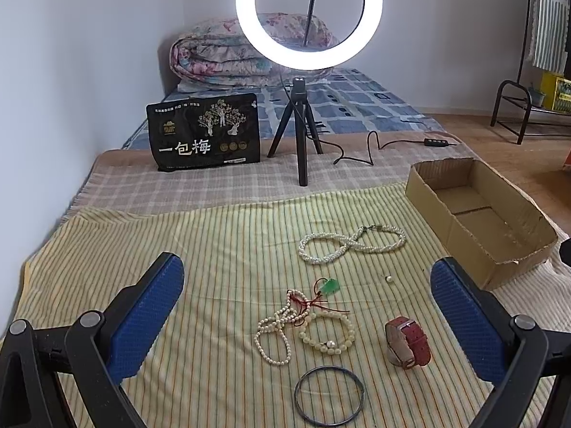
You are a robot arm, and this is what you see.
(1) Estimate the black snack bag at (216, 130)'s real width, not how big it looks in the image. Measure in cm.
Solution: Around 14 centimetres.
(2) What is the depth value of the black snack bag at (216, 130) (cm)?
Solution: Around 59 centimetres.
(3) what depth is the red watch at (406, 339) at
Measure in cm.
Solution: Around 24 centimetres.
